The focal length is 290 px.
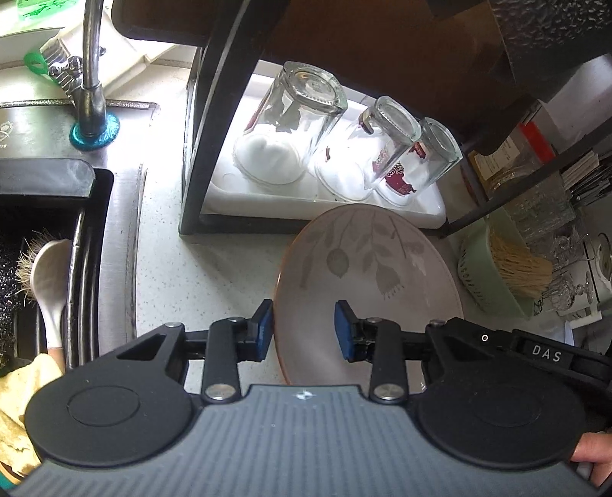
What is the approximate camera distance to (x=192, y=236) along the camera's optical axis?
18.4cm

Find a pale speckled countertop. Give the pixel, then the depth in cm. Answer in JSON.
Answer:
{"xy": [168, 275], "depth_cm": 16.6}

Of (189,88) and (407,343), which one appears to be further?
(189,88)

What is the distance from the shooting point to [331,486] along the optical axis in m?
0.034

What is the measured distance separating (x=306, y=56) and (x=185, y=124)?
4.69 inches

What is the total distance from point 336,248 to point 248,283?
0.216 ft

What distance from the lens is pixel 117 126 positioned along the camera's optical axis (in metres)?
0.183

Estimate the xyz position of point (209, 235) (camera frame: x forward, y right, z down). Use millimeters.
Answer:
(189, -66, -4)

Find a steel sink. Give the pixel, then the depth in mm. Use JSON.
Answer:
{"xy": [115, 214], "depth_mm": 162}

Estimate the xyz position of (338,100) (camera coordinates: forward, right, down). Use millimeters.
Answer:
(182, 23, -98)

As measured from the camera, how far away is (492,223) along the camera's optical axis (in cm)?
30.2

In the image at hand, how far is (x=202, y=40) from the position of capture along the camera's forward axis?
12.8 centimetres

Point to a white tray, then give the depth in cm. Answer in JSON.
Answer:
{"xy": [268, 199], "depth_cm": 19.7}

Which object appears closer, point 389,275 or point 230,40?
point 230,40

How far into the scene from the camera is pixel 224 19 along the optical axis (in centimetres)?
11.5

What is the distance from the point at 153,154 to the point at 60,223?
9.1 cm

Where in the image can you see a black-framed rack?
(203, 115)

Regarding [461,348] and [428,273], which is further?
[428,273]

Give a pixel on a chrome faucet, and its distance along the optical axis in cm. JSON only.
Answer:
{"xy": [92, 57], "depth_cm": 11.4}

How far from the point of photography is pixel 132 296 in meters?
0.150

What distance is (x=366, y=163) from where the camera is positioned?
0.248m

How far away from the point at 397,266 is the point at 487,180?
0.297 m
